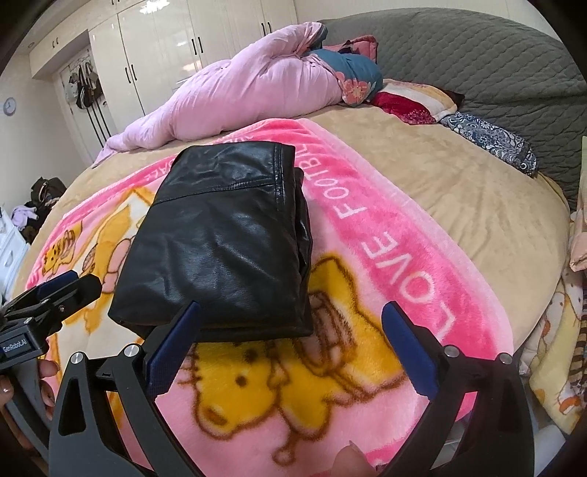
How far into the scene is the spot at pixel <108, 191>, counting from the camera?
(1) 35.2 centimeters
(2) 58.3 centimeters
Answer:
(2) 58.3 centimeters
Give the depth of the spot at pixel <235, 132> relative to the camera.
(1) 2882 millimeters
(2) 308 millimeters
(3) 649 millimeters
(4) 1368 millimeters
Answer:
(3) 649 millimeters
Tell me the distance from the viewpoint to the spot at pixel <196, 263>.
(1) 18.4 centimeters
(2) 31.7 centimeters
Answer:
(1) 18.4 centimeters
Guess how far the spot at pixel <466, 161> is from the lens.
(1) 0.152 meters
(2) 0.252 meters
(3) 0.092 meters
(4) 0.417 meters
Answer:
(4) 0.417 meters
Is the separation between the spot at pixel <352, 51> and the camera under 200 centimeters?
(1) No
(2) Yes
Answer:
(2) Yes
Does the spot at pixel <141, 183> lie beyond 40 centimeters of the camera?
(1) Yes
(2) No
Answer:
(1) Yes
